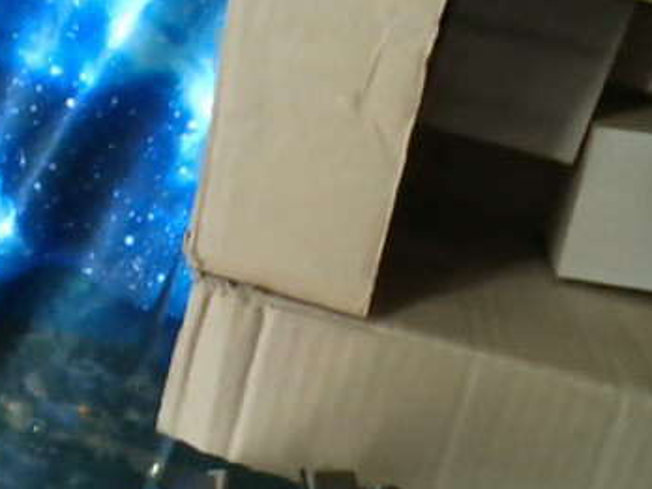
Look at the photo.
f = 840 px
**What is the distance between the camera and the spot at column 607, row 349? (in cm) Answer in a sentence.**
From the look of it, the spot at column 607, row 349 is 27.6 cm from the camera.

**Is the spot at column 465, row 38 or the spot at column 287, row 109 the nearer one? Answer in a sentence.**
Of the spot at column 465, row 38 and the spot at column 287, row 109, the camera is closer to the spot at column 287, row 109.

**How far into the scene is the spot at column 622, row 291, counting from the camera? (in cm) Answer in a sentence.**
The picture puts the spot at column 622, row 291 at a depth of 33.1 cm.

**Report the depth value at the spot at column 38, row 250. (in cm) Answer in a sentence.**
The depth of the spot at column 38, row 250 is 40.7 cm.

**Compute the norm of the vector from the spot at column 622, row 291 to the spot at column 253, row 426. (in cm) Answer in a sentence.**
The actual distance between the spot at column 622, row 291 and the spot at column 253, row 426 is close to 15.9 cm.

